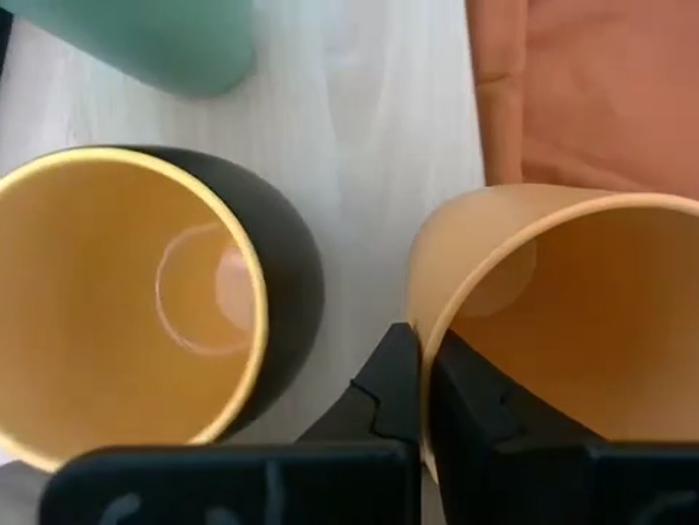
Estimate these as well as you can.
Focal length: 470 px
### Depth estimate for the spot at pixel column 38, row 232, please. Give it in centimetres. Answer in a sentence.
The estimated depth of the spot at pixel column 38, row 232 from the camera is 14.4cm.

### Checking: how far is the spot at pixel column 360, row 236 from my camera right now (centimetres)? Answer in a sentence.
The camera sees the spot at pixel column 360, row 236 at a depth of 23.7cm.

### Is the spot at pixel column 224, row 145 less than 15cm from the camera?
no

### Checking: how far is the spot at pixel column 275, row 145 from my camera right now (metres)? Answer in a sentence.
From where the picture was taken, the spot at pixel column 275, row 145 is about 0.239m away.

